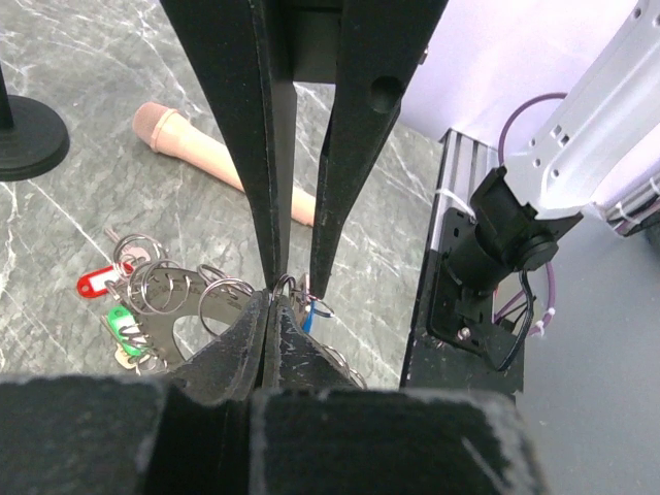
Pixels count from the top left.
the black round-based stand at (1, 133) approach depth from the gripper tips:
27 centimetres
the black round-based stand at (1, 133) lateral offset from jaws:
Left: 27 centimetres
